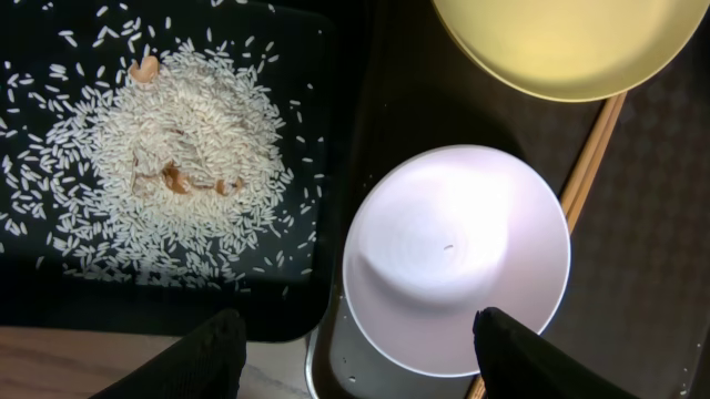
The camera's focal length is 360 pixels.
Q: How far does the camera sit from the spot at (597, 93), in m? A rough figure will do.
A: 0.21 m.
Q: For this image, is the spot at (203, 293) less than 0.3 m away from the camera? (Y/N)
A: Y.
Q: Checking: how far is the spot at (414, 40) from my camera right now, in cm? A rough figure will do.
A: 21 cm.
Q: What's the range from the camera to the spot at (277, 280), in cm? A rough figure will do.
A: 22 cm.
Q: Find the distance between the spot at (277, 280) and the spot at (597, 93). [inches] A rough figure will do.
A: 9 in.
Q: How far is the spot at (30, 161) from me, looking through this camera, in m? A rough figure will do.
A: 0.19 m.
